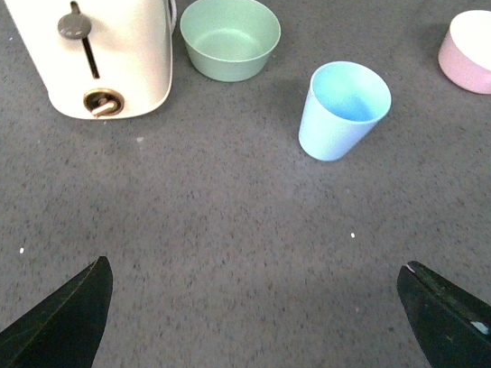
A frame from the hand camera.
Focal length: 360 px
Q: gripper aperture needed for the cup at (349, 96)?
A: The real-world width of the cup at (349, 96) is close to 9.8 cm.
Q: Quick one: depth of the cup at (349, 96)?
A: The camera is separated from the cup at (349, 96) by 37.2 cm.
